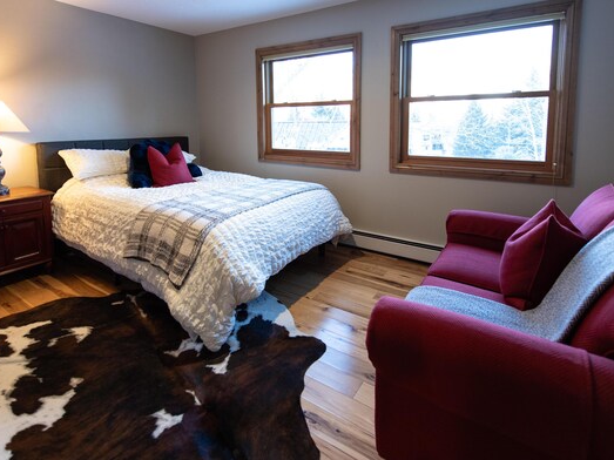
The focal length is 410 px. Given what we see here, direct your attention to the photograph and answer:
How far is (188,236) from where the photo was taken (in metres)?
2.39

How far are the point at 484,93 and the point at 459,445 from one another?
2.80 m

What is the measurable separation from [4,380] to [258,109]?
11.3ft

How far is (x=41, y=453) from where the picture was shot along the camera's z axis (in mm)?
1551

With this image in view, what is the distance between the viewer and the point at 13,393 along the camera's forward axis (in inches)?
73.8

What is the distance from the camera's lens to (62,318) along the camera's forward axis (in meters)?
2.59

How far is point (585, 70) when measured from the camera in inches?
112

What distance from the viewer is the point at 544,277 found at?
5.64ft

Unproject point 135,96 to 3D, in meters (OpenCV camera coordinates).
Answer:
(-1.85, -1.44, 4.30)

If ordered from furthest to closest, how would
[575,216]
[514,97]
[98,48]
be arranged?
[98,48] > [514,97] > [575,216]

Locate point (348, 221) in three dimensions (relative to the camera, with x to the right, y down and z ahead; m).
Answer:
(0.37, -0.08, 3.76)

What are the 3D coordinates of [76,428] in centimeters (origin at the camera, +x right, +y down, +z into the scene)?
(-98, 85, 168)

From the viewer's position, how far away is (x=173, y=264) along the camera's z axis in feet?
7.88

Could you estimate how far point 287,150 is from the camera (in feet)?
14.8

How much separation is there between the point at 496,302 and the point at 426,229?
1889mm

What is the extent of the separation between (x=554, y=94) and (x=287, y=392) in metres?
2.74

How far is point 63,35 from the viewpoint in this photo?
3620mm

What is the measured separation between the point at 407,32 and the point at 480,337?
301 cm

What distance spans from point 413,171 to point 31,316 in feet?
10.3

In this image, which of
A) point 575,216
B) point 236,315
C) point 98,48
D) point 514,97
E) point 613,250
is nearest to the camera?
point 613,250

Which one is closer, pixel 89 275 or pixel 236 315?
pixel 236 315

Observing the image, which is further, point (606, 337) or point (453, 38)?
point (453, 38)
